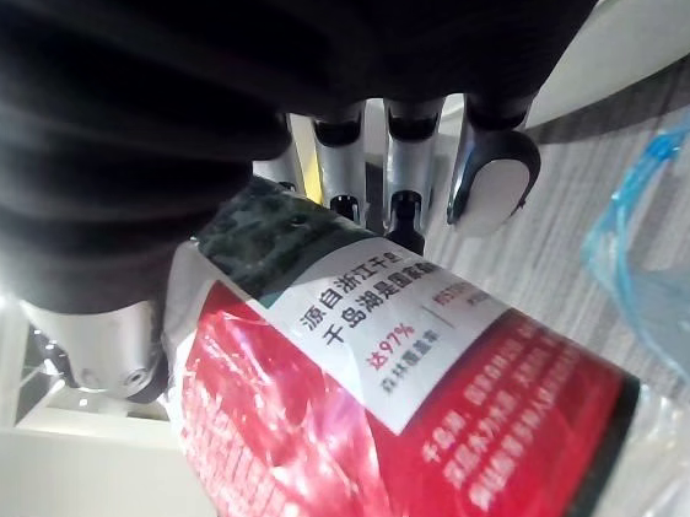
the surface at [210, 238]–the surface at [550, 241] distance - 30.3 inches
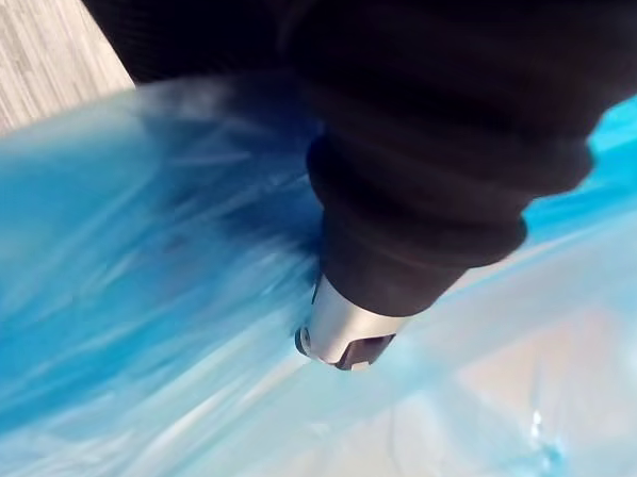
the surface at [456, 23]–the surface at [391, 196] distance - 1.5 inches
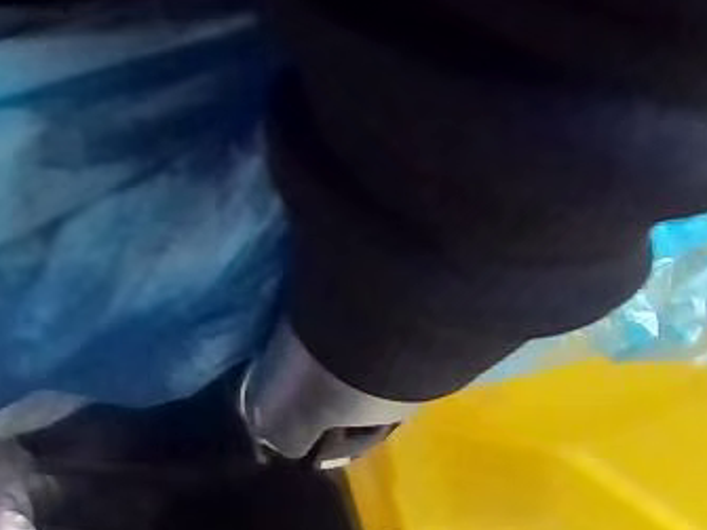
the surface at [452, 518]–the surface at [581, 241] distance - 10.7 inches
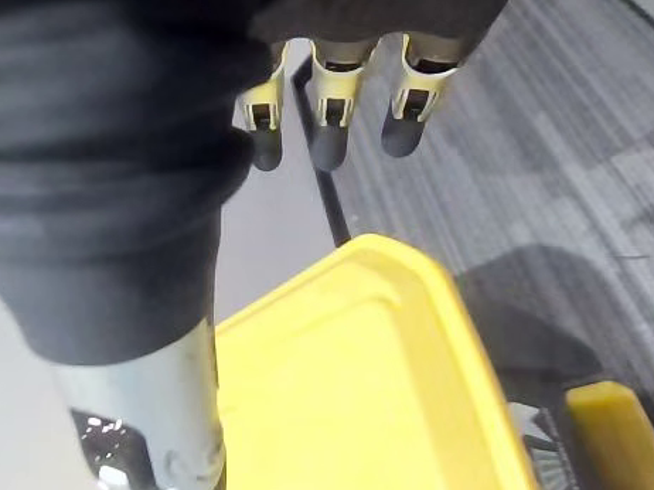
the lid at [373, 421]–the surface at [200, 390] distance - 9.9 inches
